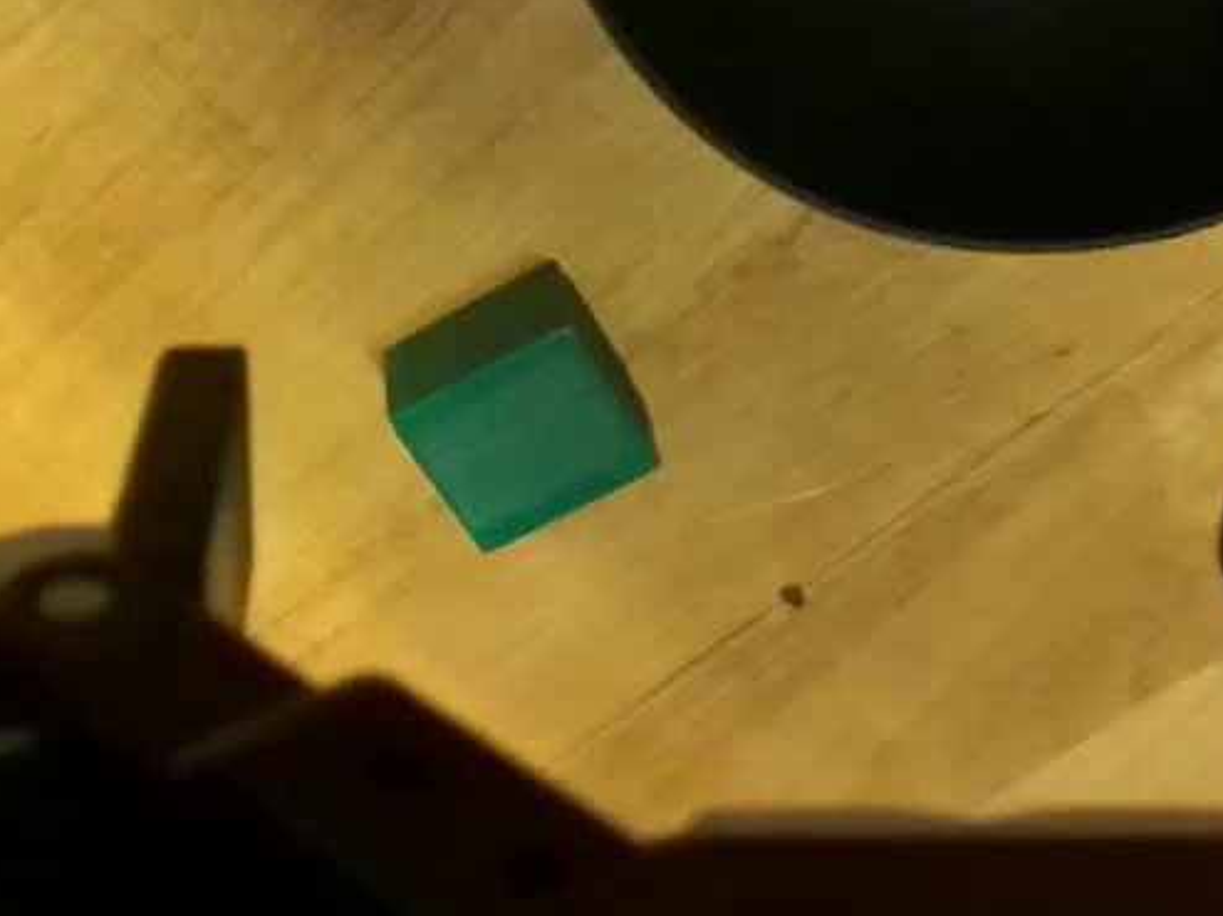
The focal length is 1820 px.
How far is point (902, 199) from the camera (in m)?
0.302
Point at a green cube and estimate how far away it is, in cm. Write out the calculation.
Pixel: (508, 394)
Edges: (462, 307), (569, 511)
Apparent size = sqrt((569 - 462)^2 + (511 - 307)^2) = 230 px
True size: about 4.7 cm
Depth = focal length * true size / apparent size = 1820 * 4.7 / 230 = 37.2 cm
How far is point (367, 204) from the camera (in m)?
0.368
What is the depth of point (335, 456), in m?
0.396
